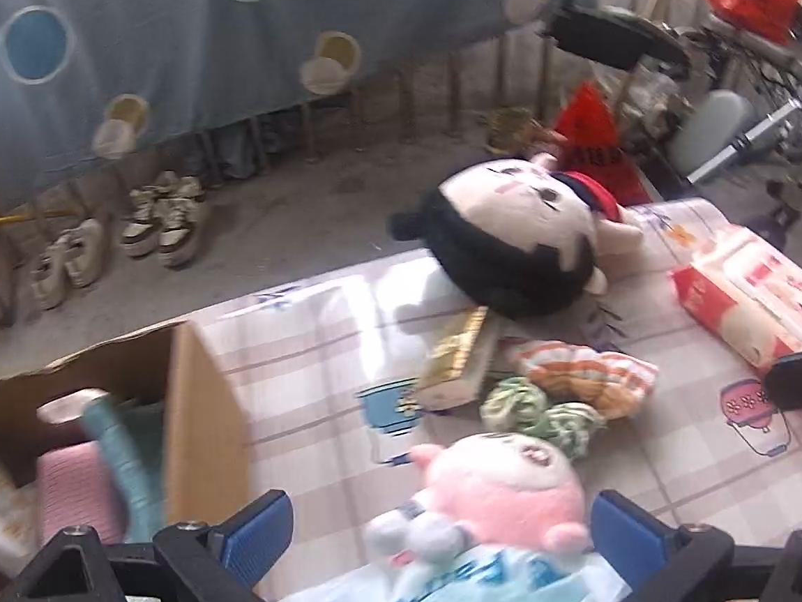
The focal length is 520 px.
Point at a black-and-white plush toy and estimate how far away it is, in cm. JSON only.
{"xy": [516, 232], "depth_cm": 37.5}
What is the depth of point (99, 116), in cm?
100.7
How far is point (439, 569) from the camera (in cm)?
22.6
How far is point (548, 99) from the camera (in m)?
1.439
